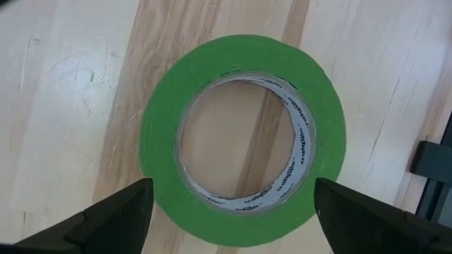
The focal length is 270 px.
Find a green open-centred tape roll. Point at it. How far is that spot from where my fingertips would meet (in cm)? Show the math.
Where the fingertips would meet: pixel (236, 189), depth ≈ 11.0 cm
Green open-centred tape roll: pixel (247, 221), depth ≈ 17.7 cm
Ahead = object depth - fingertip depth = 17.7 - 11.0 = 6.7 cm
Right of the fingertips ≈ 1.4 cm
Down from the fingertips ≈ 3.3 cm
Total distance = sqrt(ahead^2 + right^2 + down^2) = sqrt(6.7^2 + 1.4^2 + 3.3^2) = 7.6 cm
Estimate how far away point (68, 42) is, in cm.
15.6
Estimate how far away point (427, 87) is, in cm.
19.7
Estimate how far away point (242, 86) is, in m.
0.168
